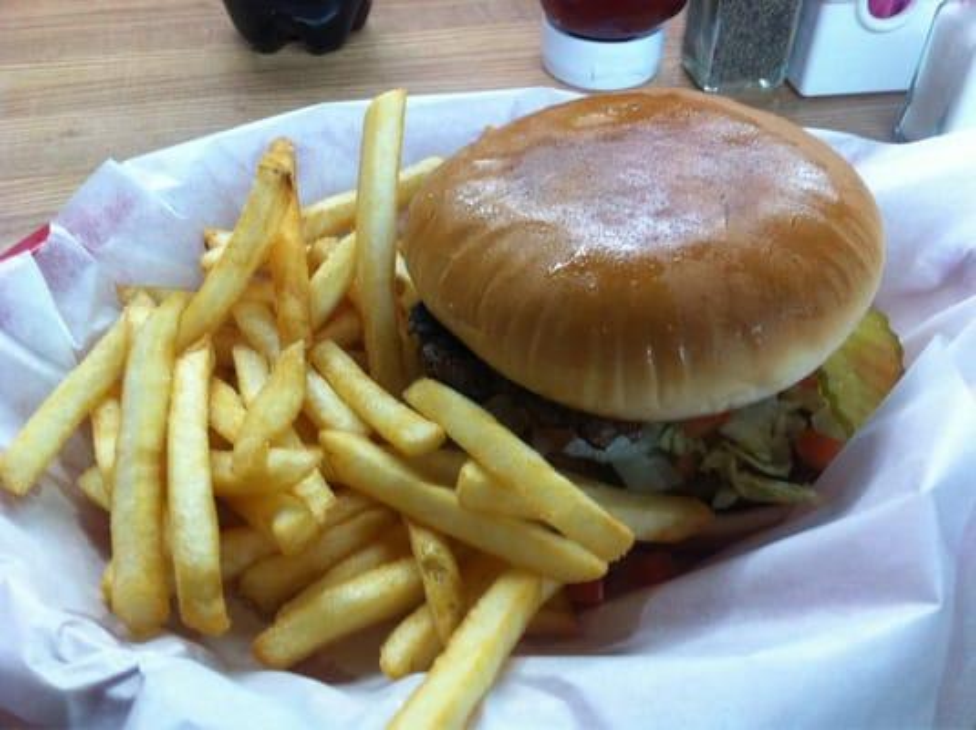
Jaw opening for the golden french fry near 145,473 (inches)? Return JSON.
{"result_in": 0.4}
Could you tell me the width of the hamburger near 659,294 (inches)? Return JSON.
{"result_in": 4.4}
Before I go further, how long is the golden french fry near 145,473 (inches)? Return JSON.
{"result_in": 2.7}
